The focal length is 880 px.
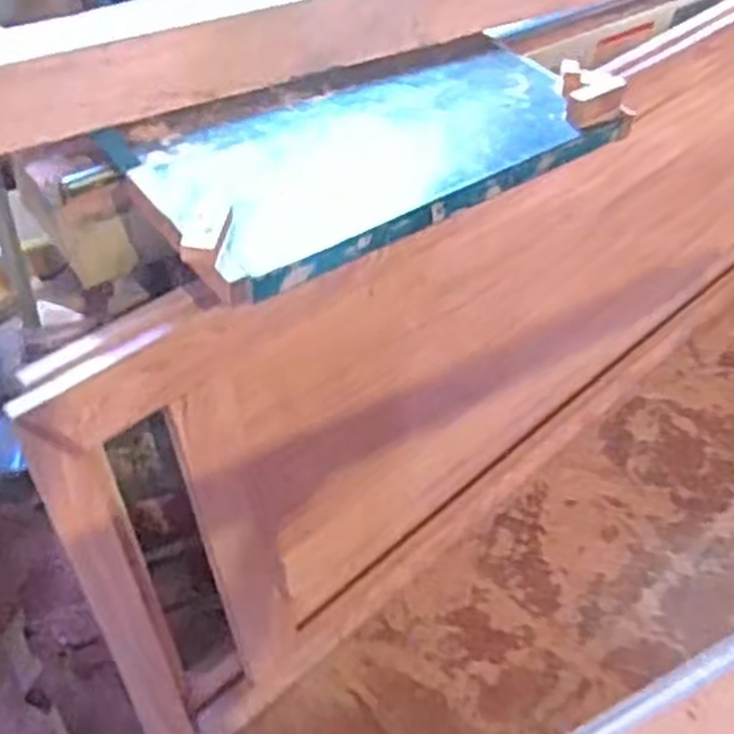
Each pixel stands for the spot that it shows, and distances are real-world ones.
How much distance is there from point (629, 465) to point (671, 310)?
407mm

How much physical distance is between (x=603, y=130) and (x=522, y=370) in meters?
0.651

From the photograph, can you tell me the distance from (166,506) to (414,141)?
34.40 inches

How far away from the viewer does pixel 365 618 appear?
163.7 cm

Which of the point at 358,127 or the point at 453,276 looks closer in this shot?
the point at 358,127

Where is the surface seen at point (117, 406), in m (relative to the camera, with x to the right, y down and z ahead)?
(-0.304, 0.046, 1.067)

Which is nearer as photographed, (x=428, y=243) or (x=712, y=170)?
(x=428, y=243)

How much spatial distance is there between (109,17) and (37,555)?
3.152 feet

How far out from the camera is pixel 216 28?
44.64 inches

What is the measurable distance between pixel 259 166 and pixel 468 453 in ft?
2.701

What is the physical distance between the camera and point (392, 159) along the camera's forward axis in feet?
3.802

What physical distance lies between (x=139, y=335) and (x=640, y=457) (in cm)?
126.0

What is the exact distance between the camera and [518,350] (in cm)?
170.6

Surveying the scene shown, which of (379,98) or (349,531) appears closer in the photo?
(379,98)

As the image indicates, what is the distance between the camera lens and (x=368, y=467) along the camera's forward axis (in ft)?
4.890

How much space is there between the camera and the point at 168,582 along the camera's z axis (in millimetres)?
1677

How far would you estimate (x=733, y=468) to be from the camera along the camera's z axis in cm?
194.1

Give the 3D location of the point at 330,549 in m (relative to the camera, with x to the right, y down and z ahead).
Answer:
(-0.062, 0.300, 1.495)

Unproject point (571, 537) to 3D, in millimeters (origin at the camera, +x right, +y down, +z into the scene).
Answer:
(406, 335, 1809)

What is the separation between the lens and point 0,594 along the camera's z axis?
1.571 m

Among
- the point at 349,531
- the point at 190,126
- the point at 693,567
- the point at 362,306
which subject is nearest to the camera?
the point at 190,126

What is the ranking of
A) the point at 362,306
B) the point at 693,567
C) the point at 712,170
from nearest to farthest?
the point at 362,306 < the point at 693,567 < the point at 712,170

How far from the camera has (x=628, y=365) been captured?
203.6 cm
